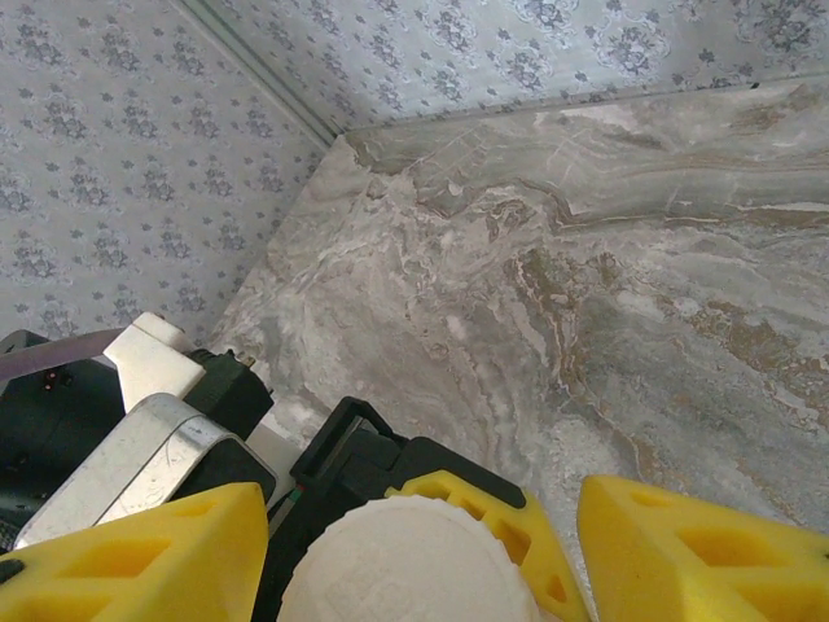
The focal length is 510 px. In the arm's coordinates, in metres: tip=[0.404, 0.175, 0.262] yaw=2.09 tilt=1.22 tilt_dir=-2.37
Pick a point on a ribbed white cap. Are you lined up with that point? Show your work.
Ribbed white cap: pixel (408, 564)
Spot straight below the gripper: (421, 503)
Error right in the picture ≈ 0.002 m
Error up in the picture ≈ -0.011 m
Picture right, in the arm's axes = (cos(yaw), sin(yaw)) = (cos(2.09), sin(2.09)) = (-0.496, 0.868)
Picture up, in the arm's axes = (-sin(yaw), cos(yaw)) = (-0.868, -0.496)
Move = error right * picture right + error up * picture up = 0.002 * (-0.496, 0.868) + (-0.011) * (-0.868, -0.496) = (0.009, 0.007) m
Goal = tip + move = (0.404, 0.175) + (0.009, 0.007) = (0.413, 0.182) m
Distance to move = sqrt(0.009^2 + 0.007^2) = 0.011 m
Lined up (within 0.02 m)? 0.011 < 0.02, so yes
